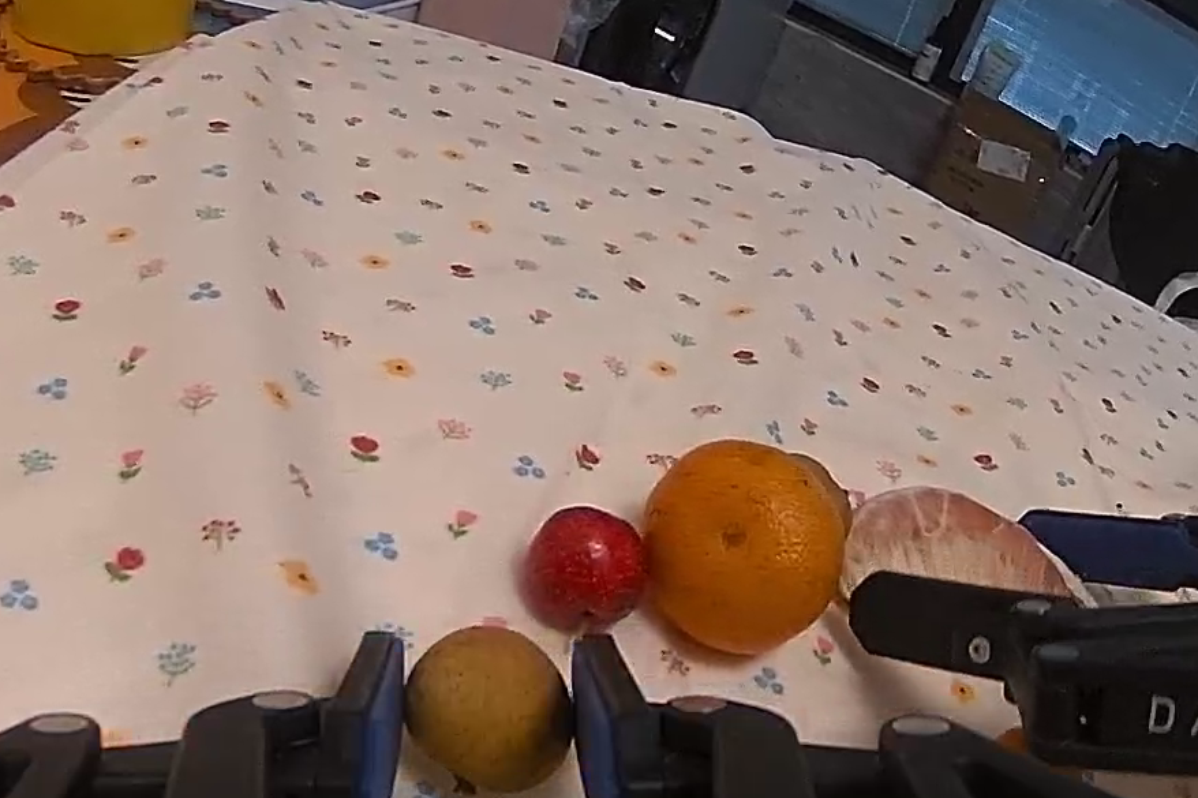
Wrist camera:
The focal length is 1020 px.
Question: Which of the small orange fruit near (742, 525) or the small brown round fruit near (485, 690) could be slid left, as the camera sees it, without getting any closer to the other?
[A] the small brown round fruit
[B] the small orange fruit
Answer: A

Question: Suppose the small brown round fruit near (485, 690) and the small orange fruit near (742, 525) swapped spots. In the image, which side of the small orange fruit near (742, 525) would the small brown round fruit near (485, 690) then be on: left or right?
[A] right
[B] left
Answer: A

